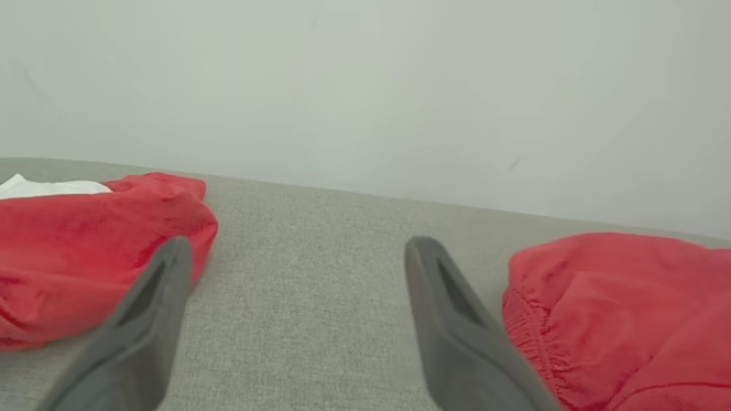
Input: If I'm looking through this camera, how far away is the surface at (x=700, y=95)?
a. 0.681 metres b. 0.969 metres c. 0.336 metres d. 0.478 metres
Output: a.
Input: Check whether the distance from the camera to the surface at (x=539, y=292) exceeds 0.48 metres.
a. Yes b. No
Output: b.
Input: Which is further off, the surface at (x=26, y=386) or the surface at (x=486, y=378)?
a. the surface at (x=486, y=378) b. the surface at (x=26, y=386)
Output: b.
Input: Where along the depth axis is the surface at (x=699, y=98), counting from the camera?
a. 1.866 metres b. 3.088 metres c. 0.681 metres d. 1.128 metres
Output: c.
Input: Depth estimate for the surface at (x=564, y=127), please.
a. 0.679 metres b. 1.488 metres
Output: a.
